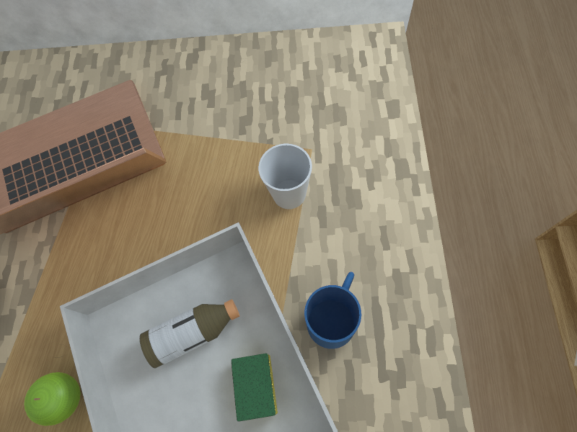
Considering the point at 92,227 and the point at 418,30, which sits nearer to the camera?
the point at 92,227

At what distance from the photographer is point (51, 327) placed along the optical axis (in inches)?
28.08

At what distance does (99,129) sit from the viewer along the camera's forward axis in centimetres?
84.2

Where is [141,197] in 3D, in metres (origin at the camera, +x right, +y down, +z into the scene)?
(-0.274, -0.034, 0.793)

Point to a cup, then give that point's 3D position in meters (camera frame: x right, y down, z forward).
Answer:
(286, 174), at (-0.003, -0.075, 0.767)

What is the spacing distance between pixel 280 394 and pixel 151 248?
0.332 metres

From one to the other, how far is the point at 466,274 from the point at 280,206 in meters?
1.045

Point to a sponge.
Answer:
(253,387)

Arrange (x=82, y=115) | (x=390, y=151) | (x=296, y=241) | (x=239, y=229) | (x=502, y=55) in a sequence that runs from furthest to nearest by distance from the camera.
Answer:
(x=502, y=55)
(x=82, y=115)
(x=390, y=151)
(x=296, y=241)
(x=239, y=229)

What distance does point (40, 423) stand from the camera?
611 millimetres

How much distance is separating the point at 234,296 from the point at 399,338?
0.275 m

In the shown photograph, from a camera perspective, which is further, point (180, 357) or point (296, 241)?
point (296, 241)

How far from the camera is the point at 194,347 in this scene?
64.8cm

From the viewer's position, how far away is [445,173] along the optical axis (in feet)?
5.554

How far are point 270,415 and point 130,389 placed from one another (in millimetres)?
231

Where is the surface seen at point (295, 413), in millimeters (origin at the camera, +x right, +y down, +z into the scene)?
(10, 296, 636)

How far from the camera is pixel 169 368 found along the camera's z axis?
2.206 ft

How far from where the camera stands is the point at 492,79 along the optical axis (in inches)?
72.65

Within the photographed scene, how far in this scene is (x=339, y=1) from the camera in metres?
0.859
